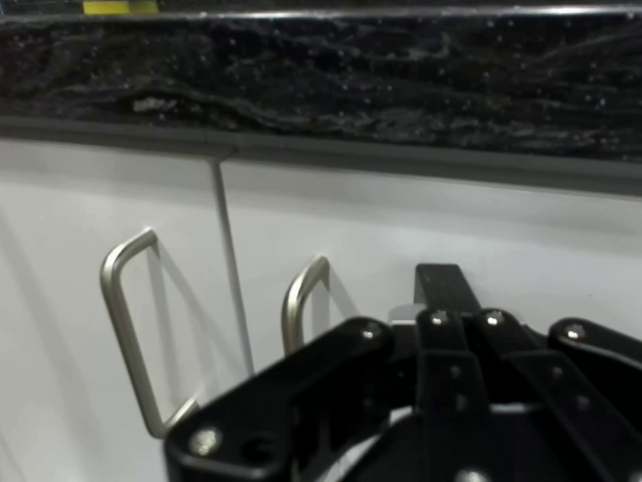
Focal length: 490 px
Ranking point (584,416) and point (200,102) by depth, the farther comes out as point (200,102).
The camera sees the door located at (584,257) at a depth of 0.153 metres.
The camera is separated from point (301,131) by 0.166 metres.
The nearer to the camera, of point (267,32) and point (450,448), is point (450,448).
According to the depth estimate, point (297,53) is 0.151 metres from the camera.
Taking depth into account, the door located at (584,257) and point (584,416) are 0.085 metres apart.
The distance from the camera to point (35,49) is 0.187 metres.
